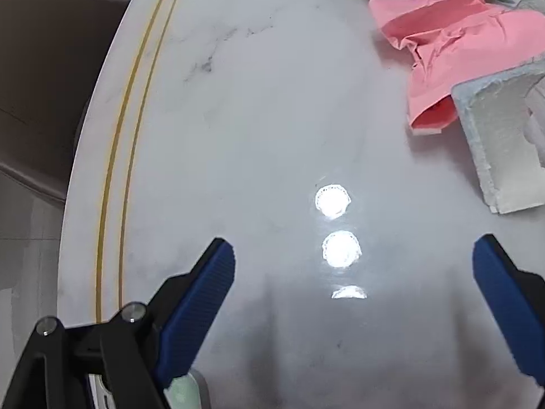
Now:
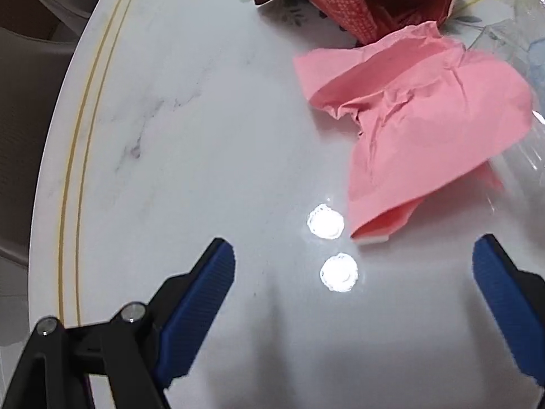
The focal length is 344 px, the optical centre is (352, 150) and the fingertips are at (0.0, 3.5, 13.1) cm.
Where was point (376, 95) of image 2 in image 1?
[434, 33]
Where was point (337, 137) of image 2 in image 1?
[395, 65]
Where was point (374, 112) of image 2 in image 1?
[430, 46]
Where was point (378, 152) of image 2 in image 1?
[434, 70]
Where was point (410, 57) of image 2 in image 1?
[462, 11]
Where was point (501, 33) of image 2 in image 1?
[533, 5]
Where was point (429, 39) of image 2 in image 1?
[477, 0]
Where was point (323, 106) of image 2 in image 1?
[390, 36]
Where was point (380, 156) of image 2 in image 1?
[436, 72]
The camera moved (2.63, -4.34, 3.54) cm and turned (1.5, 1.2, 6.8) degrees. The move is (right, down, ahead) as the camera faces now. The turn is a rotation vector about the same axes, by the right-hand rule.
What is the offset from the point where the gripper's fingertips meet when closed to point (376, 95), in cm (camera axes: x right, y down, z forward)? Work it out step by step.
Match in image 1: (434, 33)
Lens distortion: too large to triangulate
Depth by eye ≈ 17.0 cm
Right of the camera = (x − centre x) × depth / focal length = (376 − 352) × 17.0 / 344 = 1.2 cm
Down from the camera = (y − centre y) × depth / focal length = (95 − 150) × 17.0 / 344 = -2.7 cm
From the fingertips = (right, down, depth) − fingertips = (1.2, -2.7, 17.0) − (0.0, 3.5, 13.1) = (1.2, -6.2, 3.9) cm
Between the fingers? no
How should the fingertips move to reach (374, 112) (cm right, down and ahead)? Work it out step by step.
Match in image 1: (430, 46)
Lens distortion: too large to triangulate
Depth by eye ≈ 17.1 cm
Right of the camera = (x − centre x) × depth / focal length = (374 − 352) × 17.1 / 344 = 1.1 cm
Down from the camera = (y − centre y) × depth / focal length = (112 − 150) × 17.1 / 344 = -1.9 cm
From the fingertips = (right, down, depth) − fingertips = (1.1, -1.9, 17.1) − (0.0, 3.5, 13.1) = (1.1, -5.4, 4.0) cm
Between the fingers? no
